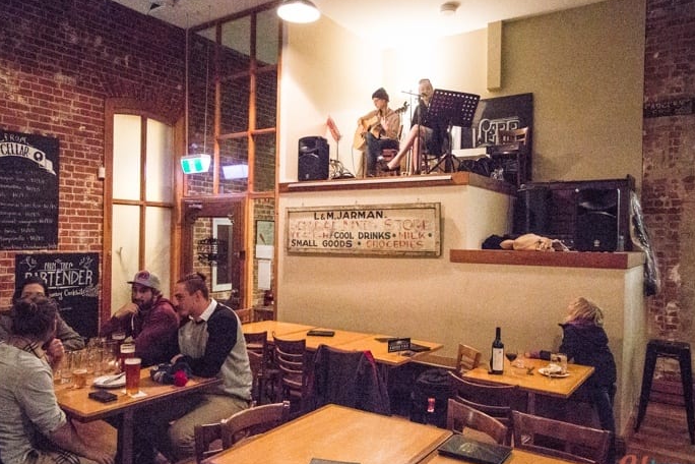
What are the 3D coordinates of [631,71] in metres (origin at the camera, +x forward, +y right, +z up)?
(6.22, 3.09, 1.75)

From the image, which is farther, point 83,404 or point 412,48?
point 412,48

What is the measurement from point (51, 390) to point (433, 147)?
462cm

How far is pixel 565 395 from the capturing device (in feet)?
10.7

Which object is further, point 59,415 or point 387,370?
point 387,370

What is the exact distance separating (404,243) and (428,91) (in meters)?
2.15

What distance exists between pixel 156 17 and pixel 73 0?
109cm

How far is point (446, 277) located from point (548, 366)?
5.13 feet

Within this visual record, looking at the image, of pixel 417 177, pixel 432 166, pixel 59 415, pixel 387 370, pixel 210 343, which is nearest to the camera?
pixel 59 415

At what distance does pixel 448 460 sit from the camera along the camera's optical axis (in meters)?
2.23

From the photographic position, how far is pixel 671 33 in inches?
237

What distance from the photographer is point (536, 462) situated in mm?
2223

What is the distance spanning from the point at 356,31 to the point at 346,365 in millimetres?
5210

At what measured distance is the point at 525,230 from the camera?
587 cm

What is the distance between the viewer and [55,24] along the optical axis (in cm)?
575

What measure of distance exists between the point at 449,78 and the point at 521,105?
1.08 meters

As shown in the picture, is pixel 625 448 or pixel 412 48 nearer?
pixel 625 448

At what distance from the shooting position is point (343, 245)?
5.84 meters

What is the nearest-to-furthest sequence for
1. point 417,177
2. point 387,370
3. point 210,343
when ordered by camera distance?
point 210,343 < point 387,370 < point 417,177

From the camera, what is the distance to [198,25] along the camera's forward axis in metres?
7.17

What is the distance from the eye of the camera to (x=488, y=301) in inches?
195

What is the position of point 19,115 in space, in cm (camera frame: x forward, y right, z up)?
(546, -324, 115)

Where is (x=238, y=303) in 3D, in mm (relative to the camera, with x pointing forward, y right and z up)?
(6568, -1286, -843)
